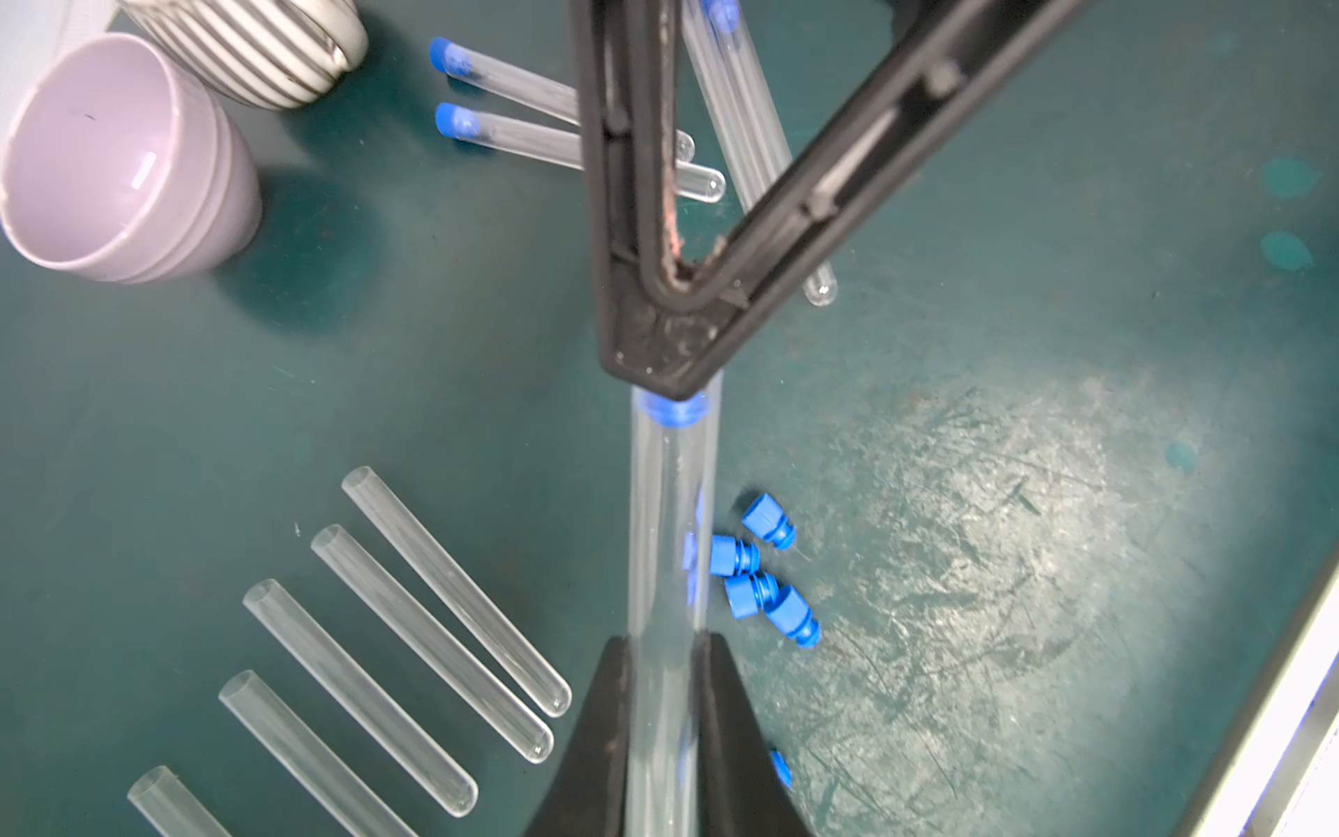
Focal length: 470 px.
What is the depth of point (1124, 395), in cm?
18.3
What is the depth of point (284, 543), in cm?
24.2
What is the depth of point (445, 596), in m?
0.222
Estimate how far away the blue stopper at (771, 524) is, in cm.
19.8
